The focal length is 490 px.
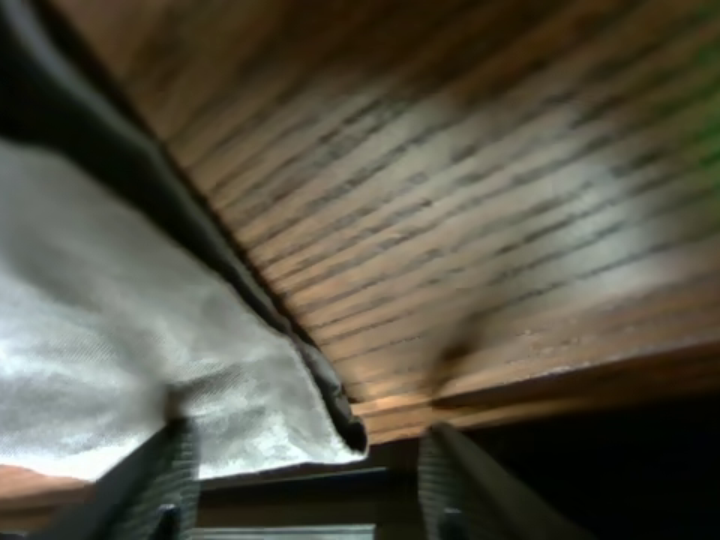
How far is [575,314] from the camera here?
0.070m

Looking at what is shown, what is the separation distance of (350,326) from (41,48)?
0.174 feet

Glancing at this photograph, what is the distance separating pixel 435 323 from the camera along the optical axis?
0.243 feet

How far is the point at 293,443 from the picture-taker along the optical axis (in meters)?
0.099

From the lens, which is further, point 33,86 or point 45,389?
point 45,389

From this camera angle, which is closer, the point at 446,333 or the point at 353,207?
the point at 353,207

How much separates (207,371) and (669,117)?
0.072 metres

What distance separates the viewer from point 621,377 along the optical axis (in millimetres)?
87

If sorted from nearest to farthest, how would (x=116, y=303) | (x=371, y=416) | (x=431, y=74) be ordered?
(x=431, y=74) → (x=116, y=303) → (x=371, y=416)

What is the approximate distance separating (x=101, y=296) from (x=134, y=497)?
1.11 inches

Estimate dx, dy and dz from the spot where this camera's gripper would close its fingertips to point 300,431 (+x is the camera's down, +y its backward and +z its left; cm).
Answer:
(-0.3, -0.1, 0.1)

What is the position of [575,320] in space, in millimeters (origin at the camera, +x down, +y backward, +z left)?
(7, -72, -30)

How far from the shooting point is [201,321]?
7.0 cm

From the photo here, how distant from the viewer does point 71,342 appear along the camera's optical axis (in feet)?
0.250

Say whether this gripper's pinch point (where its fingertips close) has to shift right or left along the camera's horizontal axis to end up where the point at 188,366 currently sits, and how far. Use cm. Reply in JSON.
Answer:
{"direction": "left", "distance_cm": 1.9}

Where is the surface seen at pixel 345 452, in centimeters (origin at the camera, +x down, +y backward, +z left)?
(3.7, -9.8, 0.3)

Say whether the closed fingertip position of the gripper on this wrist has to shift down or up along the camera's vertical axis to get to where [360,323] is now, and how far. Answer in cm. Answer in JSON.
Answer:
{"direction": "up", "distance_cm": 2.6}

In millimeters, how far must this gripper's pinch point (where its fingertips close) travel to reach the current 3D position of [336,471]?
19

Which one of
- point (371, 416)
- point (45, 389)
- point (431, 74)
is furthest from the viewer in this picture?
point (371, 416)

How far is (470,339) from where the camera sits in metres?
0.078

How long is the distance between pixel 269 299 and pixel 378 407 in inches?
1.83

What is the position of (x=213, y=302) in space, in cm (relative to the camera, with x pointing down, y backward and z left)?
(0.5, -6.6, 2.0)

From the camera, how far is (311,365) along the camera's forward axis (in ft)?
0.266

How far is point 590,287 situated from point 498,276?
0.47 inches

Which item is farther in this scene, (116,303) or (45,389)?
(45,389)

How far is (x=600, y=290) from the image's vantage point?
6.5cm

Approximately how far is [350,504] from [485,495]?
0.050m
